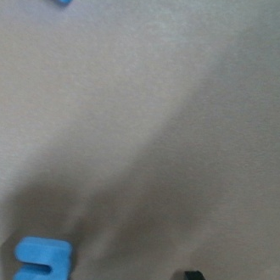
**Question:** Along the viewing direction, how far away is the spot at pixel column 248, row 20? Tell me briefly.
**Answer:** Roughly 14.0 centimeters.

**Question:** Has the spot at pixel column 82, row 275 got more than 21 centimeters of space between it and the camera?
**Answer:** No.

**Question:** What is the distance between the camera and the spot at pixel column 166, row 14? Answer in a sentence.
**Answer:** Its depth is about 13.8 centimeters.

**Question:** Can you measure the spot at pixel column 1, row 185 to the spot at pixel column 243, row 112? Tell me briefly.
**Answer:** Estimated: 11.1 centimeters.

**Question:** How far does the camera sit from the spot at pixel column 1, row 185? Answer in a sentence.
**Answer:** It's 14.3 centimeters away.

**Question:** Report the depth value at the spot at pixel column 64, row 231. Answer in a sentence.
**Answer:** It's 14.6 centimeters away.

**Question:** Is the spot at pixel column 49, row 222 less than 30 centimeters out from the lens?
**Answer:** Yes.

**Question:** what is distance between the spot at pixel column 166, row 14 and the spot at pixel column 64, row 231
Tell me briefly.
**Answer:** Looks like 10.4 centimeters.

